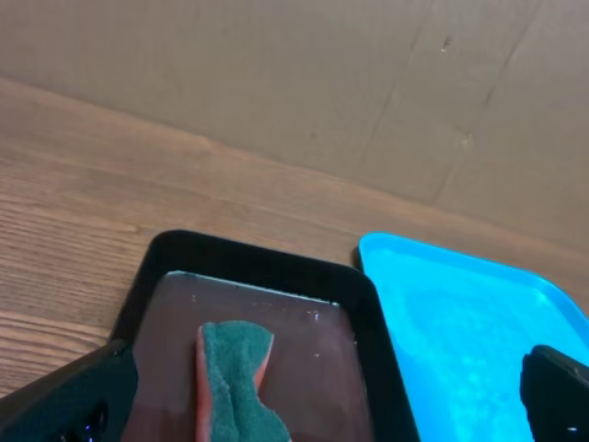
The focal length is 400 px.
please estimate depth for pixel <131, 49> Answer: I'd say 0.542 meters.
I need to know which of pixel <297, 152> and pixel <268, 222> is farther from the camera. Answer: Pixel <297, 152> is the more distant one.
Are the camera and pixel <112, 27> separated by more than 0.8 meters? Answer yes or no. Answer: No.
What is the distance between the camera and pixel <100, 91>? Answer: Roughly 0.569 meters.
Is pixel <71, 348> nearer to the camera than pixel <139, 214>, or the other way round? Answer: Pixel <71, 348> is closest.
